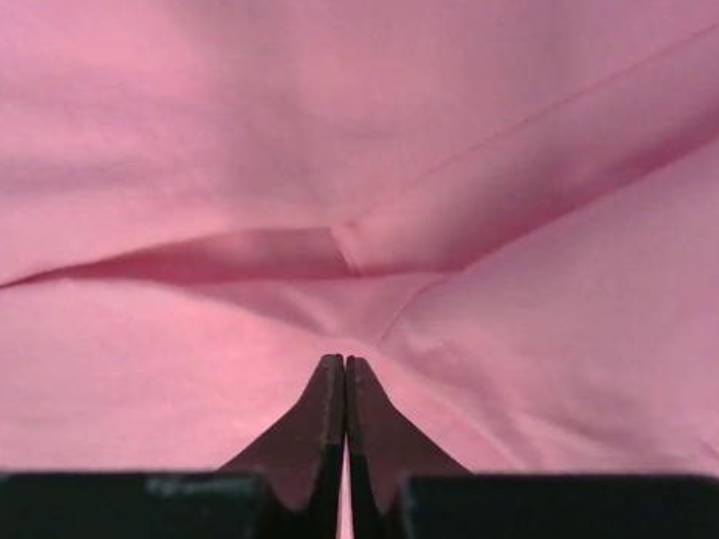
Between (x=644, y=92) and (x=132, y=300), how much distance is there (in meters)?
0.158

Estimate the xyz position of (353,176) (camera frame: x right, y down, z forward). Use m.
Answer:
(-0.002, -0.025, 0.164)

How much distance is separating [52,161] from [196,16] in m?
0.063

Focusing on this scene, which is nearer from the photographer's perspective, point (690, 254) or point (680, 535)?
point (680, 535)

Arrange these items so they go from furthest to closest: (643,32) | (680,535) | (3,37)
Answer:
(3,37) → (643,32) → (680,535)

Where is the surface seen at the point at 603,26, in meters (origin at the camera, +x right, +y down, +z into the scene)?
(0.059, -0.059, 0.147)

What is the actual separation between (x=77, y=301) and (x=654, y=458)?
188 mm

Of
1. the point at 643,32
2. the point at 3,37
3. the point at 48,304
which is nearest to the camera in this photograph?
the point at 643,32

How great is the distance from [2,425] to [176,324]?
0.303ft

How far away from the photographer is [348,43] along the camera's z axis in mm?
153

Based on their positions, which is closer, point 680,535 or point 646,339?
point 680,535

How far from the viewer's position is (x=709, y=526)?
3.2 cm

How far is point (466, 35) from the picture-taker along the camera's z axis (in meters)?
0.149

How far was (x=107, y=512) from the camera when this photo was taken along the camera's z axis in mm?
32

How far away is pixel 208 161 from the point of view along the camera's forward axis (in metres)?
0.169

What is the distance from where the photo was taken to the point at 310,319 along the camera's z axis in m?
0.179

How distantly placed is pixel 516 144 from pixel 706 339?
76mm

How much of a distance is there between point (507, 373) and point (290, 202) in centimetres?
8.0

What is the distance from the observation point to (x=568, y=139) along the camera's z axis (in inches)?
6.07

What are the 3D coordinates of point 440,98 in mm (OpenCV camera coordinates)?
(21, -43, 154)

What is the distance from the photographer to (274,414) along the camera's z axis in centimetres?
19.6

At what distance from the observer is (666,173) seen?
15.5 cm
